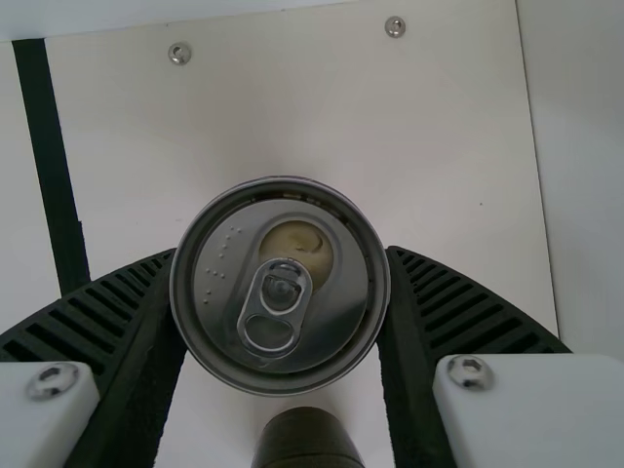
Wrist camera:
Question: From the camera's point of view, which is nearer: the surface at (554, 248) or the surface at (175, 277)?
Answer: surface at (175, 277)

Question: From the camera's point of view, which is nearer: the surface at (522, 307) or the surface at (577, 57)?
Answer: surface at (577, 57)

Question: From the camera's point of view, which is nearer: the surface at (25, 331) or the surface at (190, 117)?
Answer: surface at (25, 331)

